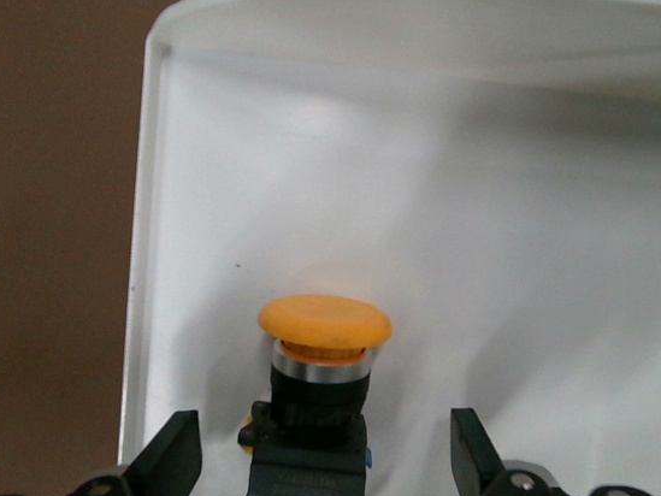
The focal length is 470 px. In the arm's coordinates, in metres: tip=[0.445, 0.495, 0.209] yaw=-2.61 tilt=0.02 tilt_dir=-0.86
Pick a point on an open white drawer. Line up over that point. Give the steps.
Open white drawer: at (473, 201)
Going straight down, the gripper lands at: (325, 420)
Offset right in the image ≈ 0.051 m
Offset up in the image ≈ 0.077 m
Image right, in the arm's axes = (cos(yaw), sin(yaw)) = (cos(-2.61), sin(-2.61)) = (-0.862, -0.507)
Image up, in the arm's axes = (-sin(yaw), cos(yaw)) = (0.507, -0.862)
Move = offset right × image right + offset up × image up = 0.051 × (-0.862, -0.507) + 0.077 × (0.507, -0.862) = (-0.005, -0.092) m
New position = tip + move = (0.445, 0.495) + (-0.005, -0.092) = (0.440, 0.403) m
Length of the move = √((-0.005)² + (-0.092)²) = 0.092 m
Lined up before moving (within 0.02 m)? 0.092 ≥ 0.02, so no
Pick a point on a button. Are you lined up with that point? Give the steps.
Button: at (318, 393)
Going straight down, the gripper lands at: (325, 420)
Offset right in the image ≈ 0.001 m
Offset up in the image ≈ 0.023 m
Image right, in the arm's axes = (cos(yaw), sin(yaw)) = (cos(-2.61), sin(-2.61)) = (-0.862, -0.507)
Image up, in the arm's axes = (-sin(yaw), cos(yaw)) = (0.507, -0.862)
Move = offset right × image right + offset up × image up = 0.001 × (-0.862, -0.507) + 0.023 × (0.507, -0.862) = (0.011, -0.020) m
New position = tip + move = (0.445, 0.495) + (0.011, -0.020) = (0.456, 0.475) m
Length of the move = √(0.011² + (-0.020)²) = 0.023 m
Lined up (within 0.02 m)? 0.023 ≥ 0.02, so no
